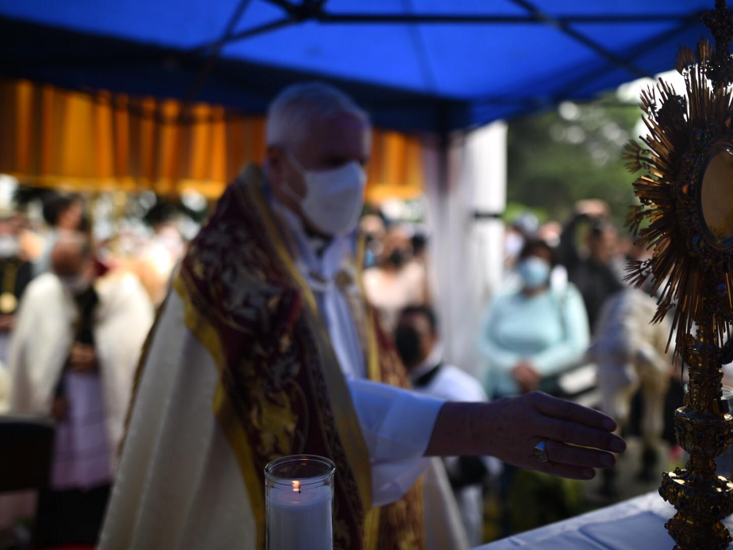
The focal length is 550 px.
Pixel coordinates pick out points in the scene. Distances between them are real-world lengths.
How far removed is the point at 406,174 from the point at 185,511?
3986mm

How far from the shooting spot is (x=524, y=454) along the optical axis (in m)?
1.00

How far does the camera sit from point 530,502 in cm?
274

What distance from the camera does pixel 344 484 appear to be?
4.15ft

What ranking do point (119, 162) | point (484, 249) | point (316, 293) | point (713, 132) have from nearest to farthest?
point (713, 132)
point (316, 293)
point (119, 162)
point (484, 249)

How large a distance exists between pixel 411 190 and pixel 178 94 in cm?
213

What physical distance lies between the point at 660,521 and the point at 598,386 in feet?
9.97

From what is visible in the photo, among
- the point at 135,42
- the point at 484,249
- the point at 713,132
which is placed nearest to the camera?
the point at 713,132

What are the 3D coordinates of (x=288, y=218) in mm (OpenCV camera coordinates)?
(-244, -177, 1749)

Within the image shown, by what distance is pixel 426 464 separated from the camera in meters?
1.32

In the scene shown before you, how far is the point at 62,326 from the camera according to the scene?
147 inches

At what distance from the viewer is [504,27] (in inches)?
114

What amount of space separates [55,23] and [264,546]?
3083 millimetres

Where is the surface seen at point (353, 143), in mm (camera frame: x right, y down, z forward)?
(-41, -403, 1702)

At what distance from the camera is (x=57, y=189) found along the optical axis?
449 centimetres

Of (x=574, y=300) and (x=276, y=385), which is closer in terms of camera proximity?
(x=276, y=385)

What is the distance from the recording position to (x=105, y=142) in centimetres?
383

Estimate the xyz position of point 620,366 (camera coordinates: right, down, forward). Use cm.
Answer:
(173, 63, 374)

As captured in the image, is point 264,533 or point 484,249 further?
point 484,249

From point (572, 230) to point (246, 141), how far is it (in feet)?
9.49

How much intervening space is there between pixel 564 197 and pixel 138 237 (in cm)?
2197

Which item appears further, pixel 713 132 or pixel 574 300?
pixel 574 300

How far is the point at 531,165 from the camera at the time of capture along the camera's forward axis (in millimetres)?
26138
